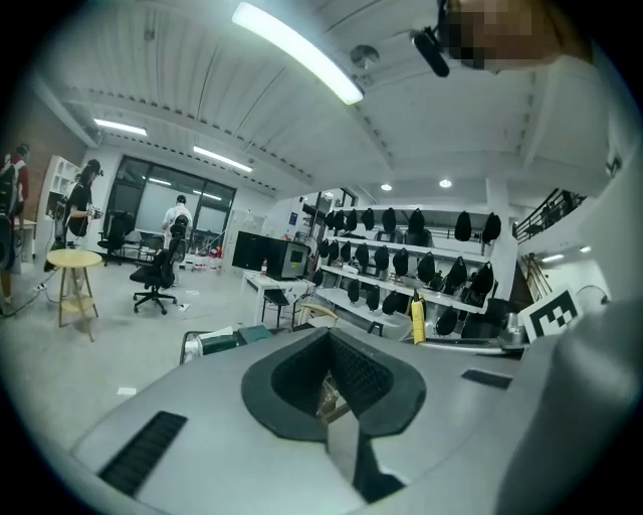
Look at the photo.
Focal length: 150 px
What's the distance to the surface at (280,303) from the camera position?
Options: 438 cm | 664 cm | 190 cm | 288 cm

190 cm

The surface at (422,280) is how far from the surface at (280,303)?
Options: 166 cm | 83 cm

166 cm

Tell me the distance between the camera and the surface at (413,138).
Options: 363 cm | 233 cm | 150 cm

150 cm

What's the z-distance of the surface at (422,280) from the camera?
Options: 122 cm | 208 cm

122 cm

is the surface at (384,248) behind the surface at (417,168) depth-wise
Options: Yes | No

No

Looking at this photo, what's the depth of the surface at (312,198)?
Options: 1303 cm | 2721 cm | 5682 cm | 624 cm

624 cm

